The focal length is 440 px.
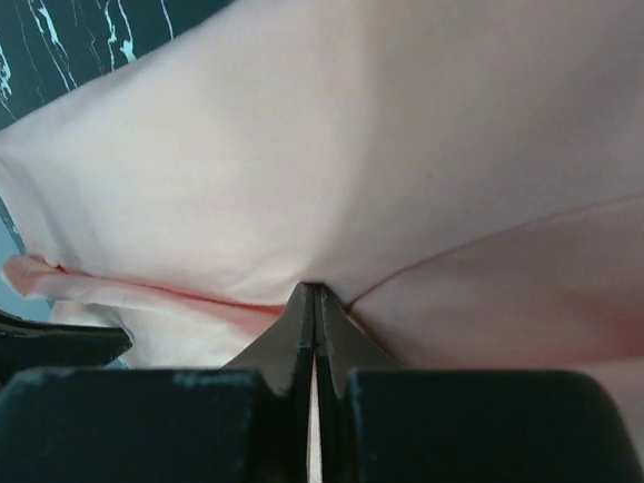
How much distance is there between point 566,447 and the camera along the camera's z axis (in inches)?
1.22

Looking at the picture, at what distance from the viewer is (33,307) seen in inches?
23.60

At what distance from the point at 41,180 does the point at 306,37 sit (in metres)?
0.26

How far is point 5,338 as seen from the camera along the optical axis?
0.29 m

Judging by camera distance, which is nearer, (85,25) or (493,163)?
(493,163)

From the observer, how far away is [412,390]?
0.110 feet

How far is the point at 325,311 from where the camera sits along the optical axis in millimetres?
115

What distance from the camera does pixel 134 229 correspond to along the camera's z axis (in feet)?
0.75

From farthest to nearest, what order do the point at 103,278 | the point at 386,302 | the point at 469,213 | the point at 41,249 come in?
1. the point at 41,249
2. the point at 103,278
3. the point at 386,302
4. the point at 469,213

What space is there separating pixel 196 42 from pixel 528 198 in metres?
0.10

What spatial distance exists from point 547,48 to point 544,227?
3.5cm

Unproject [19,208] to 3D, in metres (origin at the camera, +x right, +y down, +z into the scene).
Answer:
(-0.263, -0.028, 0.372)

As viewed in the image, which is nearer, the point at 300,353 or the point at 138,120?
the point at 300,353

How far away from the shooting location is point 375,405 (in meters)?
0.03

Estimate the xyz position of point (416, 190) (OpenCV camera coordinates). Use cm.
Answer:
(2.3, -1.2, 10.5)

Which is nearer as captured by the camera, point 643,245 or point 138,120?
point 643,245

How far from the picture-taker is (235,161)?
144 mm

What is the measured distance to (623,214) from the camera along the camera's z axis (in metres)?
0.08

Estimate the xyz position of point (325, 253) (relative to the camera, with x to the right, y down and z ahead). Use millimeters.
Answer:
(1, 4, 136)

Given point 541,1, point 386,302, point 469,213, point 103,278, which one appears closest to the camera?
point 541,1

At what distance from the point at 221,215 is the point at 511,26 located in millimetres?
118

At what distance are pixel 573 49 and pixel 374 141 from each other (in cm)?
4.5

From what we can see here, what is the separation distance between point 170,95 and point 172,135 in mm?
16
